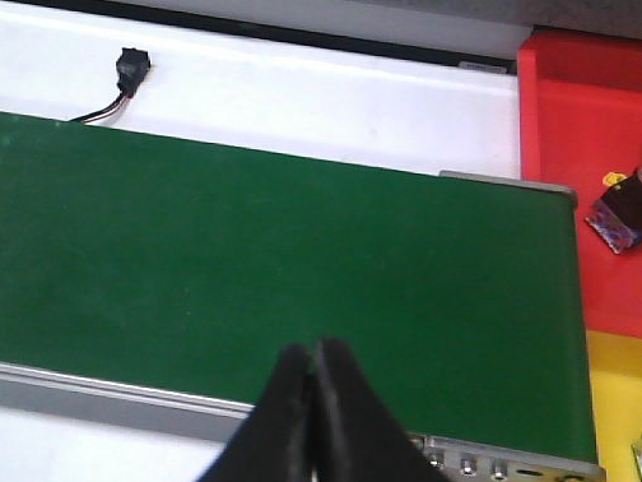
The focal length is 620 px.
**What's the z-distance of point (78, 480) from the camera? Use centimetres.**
33.6

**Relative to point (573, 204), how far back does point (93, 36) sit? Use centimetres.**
15.6

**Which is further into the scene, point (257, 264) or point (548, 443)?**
point (257, 264)

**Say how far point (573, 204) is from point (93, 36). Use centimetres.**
39.5

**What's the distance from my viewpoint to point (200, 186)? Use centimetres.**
35.4

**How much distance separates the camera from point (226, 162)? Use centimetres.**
36.4

